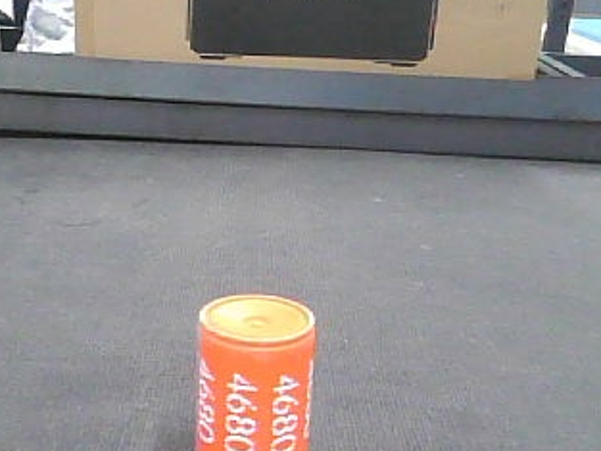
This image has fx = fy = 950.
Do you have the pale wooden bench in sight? Nope.
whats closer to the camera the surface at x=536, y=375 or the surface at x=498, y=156 surface at x=536, y=375
